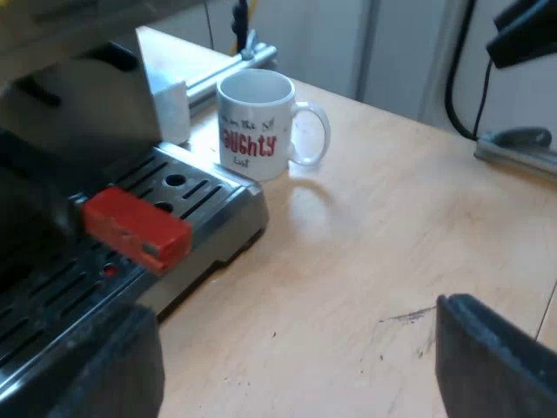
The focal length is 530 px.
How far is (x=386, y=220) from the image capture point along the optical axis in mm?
539

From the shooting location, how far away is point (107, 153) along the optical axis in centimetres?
47.6

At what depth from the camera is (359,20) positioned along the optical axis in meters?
1.347

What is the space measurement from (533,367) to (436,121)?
56.22 inches

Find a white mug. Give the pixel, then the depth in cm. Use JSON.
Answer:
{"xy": [257, 124], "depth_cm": 53.2}

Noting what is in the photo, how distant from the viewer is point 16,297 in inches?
14.55

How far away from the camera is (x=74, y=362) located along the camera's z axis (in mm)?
90

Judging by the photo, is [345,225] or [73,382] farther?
[345,225]

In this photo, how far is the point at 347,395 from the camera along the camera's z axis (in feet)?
1.252

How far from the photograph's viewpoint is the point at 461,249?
0.511 metres

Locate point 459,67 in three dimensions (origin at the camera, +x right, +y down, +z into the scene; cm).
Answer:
(43.1, -38.3, 131.7)

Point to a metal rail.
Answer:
(235,70)

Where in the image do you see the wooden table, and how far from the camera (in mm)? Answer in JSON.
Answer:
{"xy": [392, 252], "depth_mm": 502}

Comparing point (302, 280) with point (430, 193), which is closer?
point (302, 280)

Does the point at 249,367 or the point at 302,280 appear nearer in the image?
the point at 249,367

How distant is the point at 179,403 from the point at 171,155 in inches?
9.56

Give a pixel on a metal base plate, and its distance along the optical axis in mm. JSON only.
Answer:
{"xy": [518, 148], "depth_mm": 618}

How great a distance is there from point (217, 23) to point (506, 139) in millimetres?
812

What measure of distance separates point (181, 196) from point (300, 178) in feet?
0.554

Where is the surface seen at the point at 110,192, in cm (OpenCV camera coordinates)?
(-7.9, -1.4, 24.0)

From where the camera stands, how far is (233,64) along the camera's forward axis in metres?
0.752
